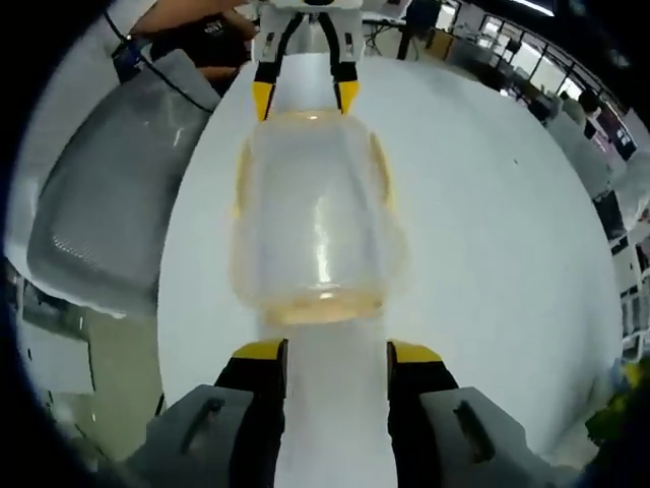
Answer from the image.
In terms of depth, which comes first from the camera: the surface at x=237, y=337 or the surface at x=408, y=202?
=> The surface at x=237, y=337
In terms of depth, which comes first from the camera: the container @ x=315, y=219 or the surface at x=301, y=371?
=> The surface at x=301, y=371
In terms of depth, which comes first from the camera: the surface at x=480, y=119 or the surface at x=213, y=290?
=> The surface at x=213, y=290
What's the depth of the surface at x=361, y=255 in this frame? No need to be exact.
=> Roughly 20 cm
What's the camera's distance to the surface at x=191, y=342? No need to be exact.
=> Roughly 16 cm
